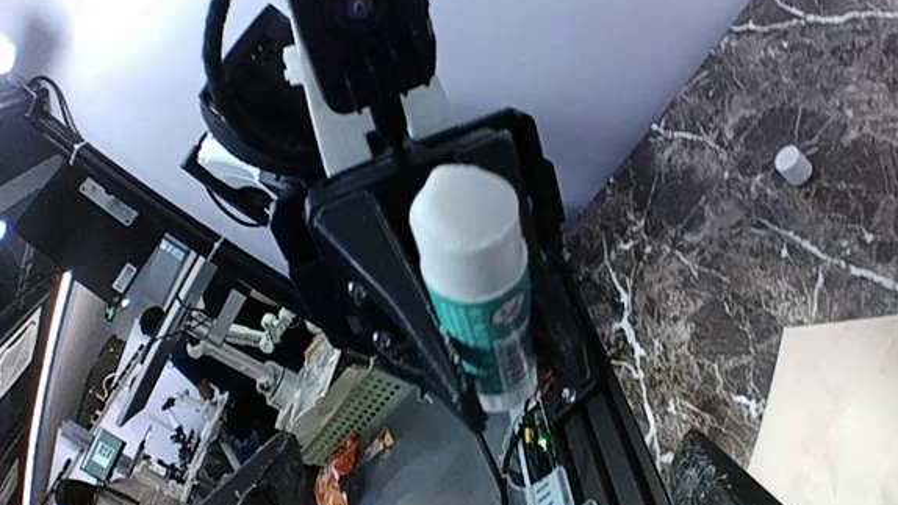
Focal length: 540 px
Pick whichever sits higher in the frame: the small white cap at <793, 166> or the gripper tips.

the small white cap at <793, 166>

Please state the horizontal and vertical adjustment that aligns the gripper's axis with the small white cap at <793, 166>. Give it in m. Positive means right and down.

[+0.235, +0.053]

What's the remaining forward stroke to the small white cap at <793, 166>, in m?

0.278

